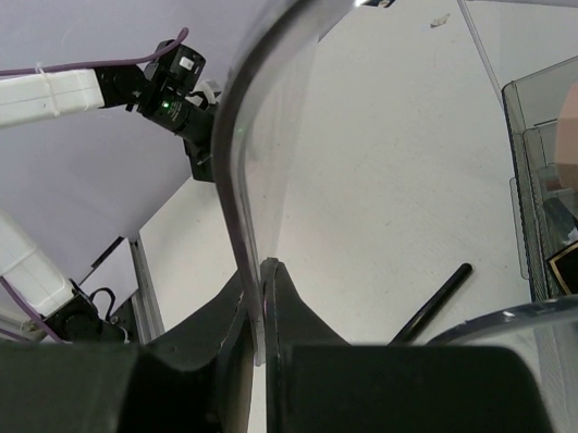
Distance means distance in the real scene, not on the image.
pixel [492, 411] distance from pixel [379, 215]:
0.507 m
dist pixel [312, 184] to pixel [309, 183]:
0.009 m
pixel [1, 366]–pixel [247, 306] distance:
0.074 m
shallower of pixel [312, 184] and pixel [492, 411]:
pixel [492, 411]
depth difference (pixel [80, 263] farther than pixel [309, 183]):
0.288 m
